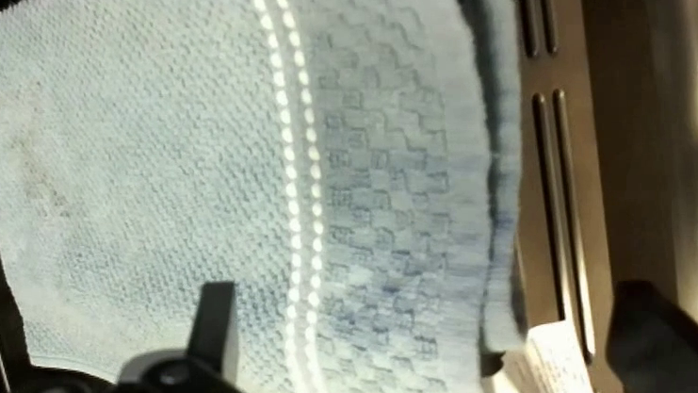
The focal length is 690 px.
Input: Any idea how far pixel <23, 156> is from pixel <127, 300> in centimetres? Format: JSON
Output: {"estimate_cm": 13.2}
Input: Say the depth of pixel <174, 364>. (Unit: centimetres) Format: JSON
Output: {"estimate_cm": 11.6}
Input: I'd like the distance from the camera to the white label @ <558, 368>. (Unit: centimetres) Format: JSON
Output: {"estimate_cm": 20.8}
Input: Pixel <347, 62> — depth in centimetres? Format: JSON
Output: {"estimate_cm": 19.1}
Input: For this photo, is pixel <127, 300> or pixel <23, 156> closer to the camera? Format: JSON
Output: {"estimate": "pixel <127, 300>"}
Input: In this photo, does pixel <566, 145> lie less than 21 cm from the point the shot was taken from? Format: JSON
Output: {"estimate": false}
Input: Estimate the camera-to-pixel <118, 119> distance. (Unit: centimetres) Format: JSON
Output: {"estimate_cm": 29.1}
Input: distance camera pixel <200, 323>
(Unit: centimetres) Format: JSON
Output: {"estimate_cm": 13.4}
